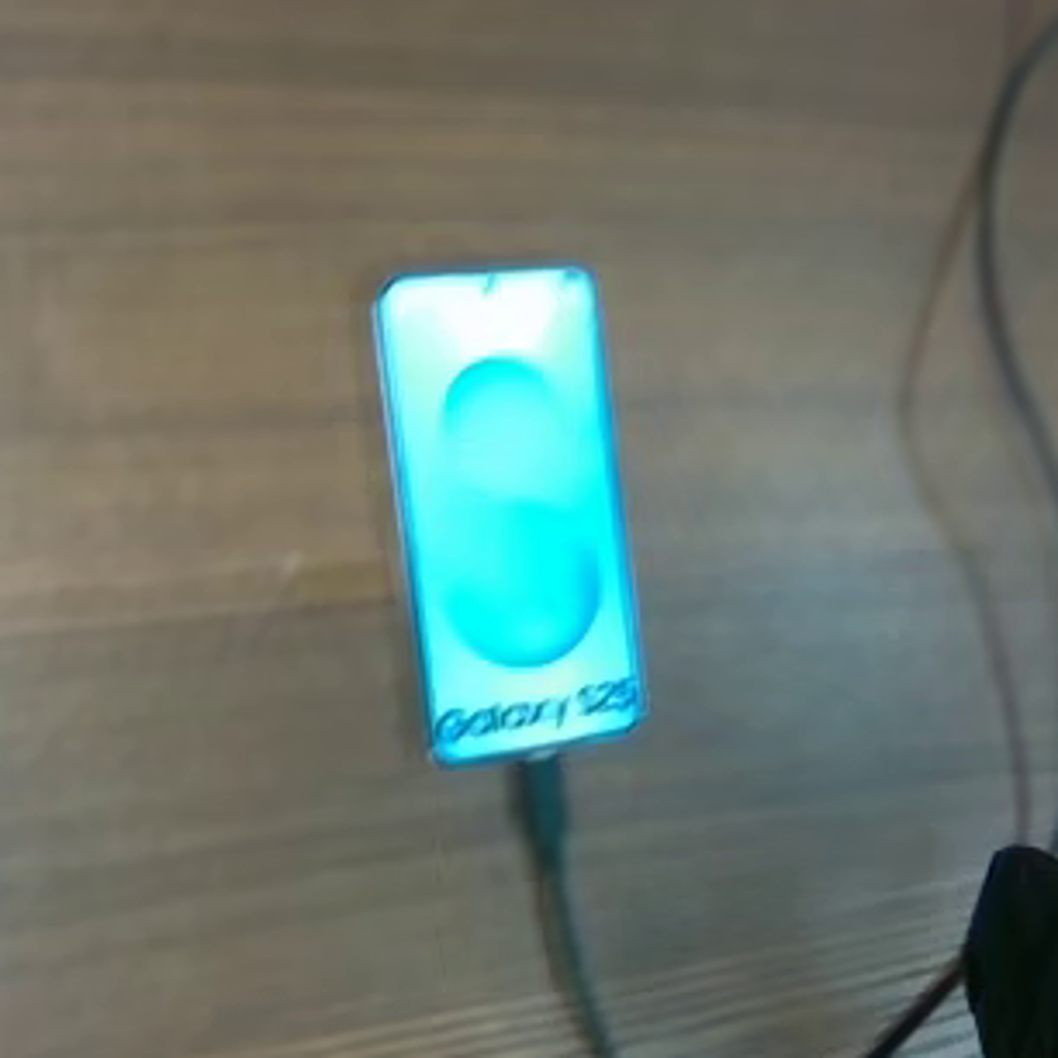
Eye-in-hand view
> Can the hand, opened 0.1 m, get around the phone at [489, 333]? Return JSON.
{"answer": true}
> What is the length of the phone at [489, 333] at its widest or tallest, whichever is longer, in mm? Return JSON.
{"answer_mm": 146}
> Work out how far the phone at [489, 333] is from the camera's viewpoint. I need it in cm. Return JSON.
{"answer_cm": 33.9}
